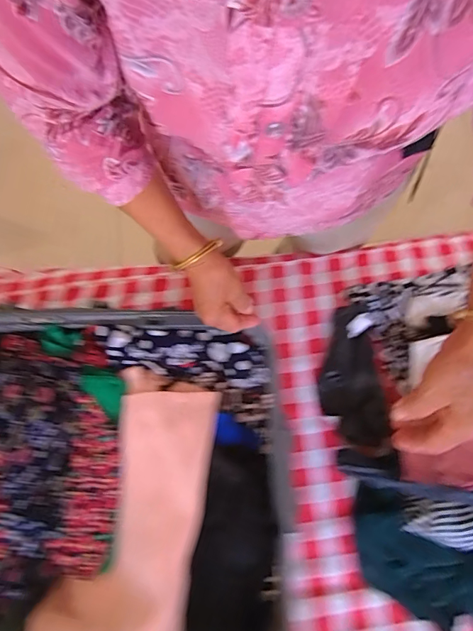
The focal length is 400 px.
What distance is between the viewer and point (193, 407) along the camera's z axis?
0.53m

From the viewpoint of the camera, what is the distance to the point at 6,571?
19.28 inches

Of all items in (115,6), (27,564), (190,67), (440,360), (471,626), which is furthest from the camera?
(471,626)

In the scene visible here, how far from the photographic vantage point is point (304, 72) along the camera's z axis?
0.22 meters

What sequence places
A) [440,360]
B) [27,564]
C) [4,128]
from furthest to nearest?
[4,128], [27,564], [440,360]

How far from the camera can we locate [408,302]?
26.00 inches

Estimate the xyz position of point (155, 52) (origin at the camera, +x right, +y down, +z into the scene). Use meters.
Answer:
(-0.045, -0.146, 0.221)

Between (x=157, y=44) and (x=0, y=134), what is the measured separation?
1633 millimetres

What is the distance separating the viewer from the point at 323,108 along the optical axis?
0.768ft

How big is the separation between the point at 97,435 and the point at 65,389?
75mm

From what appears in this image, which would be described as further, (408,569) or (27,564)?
(408,569)

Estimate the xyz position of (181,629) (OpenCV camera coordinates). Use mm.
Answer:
(-65, 370, 480)

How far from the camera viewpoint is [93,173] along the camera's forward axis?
0.36m

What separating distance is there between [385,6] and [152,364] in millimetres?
457

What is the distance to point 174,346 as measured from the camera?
1.799ft

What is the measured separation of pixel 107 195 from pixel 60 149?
0.178ft

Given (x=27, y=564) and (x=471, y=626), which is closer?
(x=27, y=564)

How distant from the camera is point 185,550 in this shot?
1.599ft

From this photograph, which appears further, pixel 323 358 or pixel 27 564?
pixel 323 358

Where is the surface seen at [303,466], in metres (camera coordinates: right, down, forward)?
(0.102, 0.231, 0.620)

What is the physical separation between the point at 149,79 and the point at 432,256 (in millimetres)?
626

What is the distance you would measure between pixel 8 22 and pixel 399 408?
41.7 centimetres

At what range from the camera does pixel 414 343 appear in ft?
1.99
